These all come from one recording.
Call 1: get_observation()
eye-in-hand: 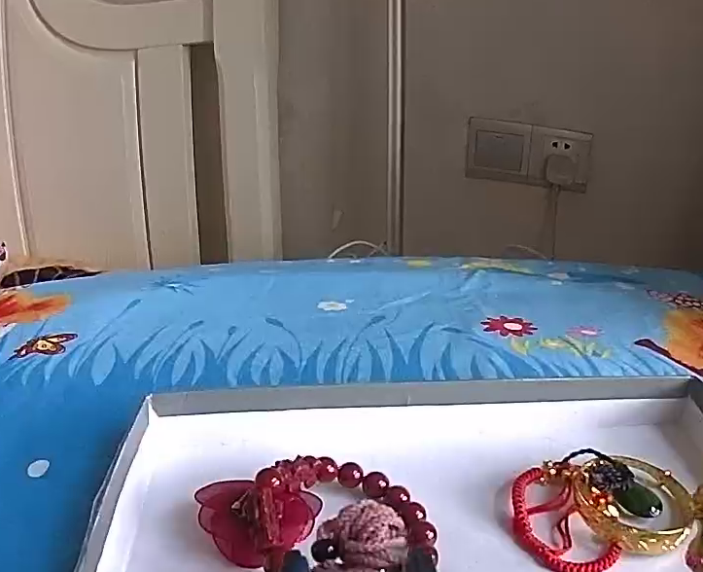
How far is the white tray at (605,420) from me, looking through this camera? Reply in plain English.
Close to 290mm.
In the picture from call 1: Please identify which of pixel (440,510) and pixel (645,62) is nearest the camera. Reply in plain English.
Pixel (440,510) is the nearer one.
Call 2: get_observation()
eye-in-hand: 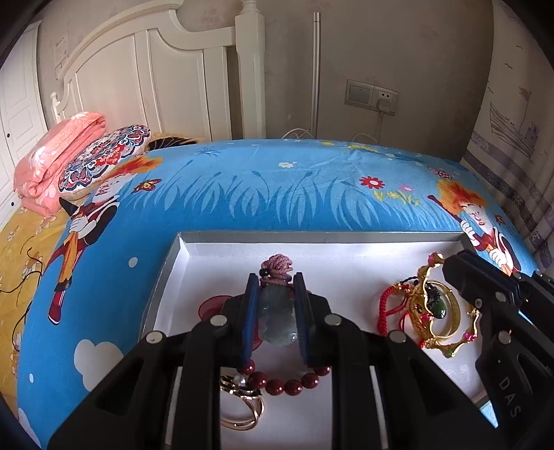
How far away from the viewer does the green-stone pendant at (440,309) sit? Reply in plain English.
About 131mm.
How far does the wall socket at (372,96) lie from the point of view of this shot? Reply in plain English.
It's roughly 540mm from the lens.
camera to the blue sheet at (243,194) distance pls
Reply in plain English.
Somewhere near 257mm.
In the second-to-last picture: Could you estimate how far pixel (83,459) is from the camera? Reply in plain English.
Depth: 276mm.
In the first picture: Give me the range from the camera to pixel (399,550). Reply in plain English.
Somewhere near 113mm.
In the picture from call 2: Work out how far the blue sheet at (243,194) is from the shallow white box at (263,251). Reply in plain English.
Best guess: 104mm.
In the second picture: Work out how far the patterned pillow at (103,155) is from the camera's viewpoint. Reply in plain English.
425mm.
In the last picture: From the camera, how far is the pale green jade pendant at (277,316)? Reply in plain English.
About 112mm.
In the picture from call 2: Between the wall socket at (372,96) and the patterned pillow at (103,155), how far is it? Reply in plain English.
It comes to 827mm.
